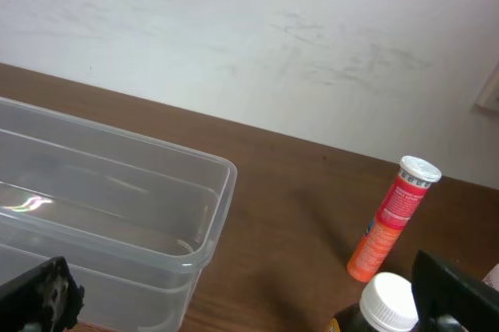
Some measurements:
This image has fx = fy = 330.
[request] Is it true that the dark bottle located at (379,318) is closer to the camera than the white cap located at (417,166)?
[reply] Yes.
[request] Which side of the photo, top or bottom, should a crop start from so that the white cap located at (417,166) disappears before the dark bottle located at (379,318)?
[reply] Top.
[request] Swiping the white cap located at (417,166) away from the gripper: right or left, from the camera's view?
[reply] Right.
